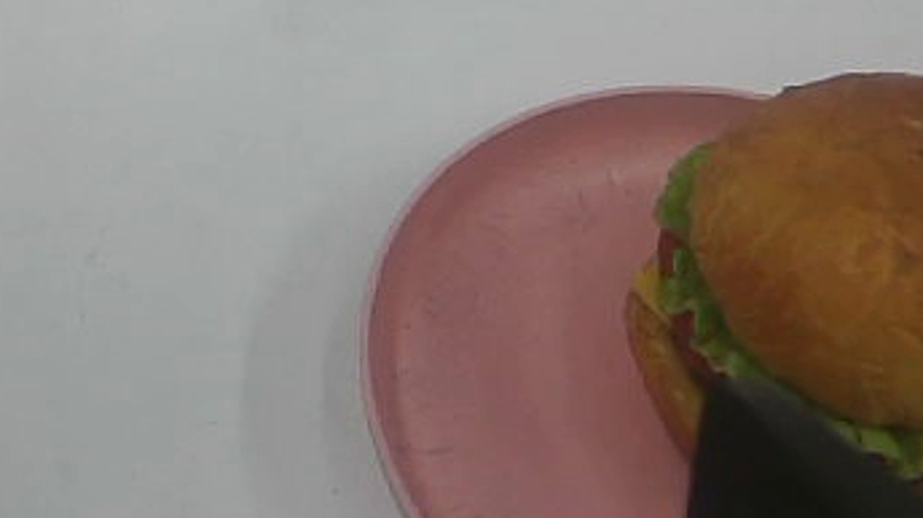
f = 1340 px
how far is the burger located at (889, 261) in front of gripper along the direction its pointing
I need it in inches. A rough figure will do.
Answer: 7 in
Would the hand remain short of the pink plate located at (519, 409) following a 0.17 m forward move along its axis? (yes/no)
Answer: Yes
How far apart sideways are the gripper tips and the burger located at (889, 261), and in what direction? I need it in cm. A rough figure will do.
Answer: Right: 13 cm
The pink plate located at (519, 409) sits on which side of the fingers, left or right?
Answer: Right
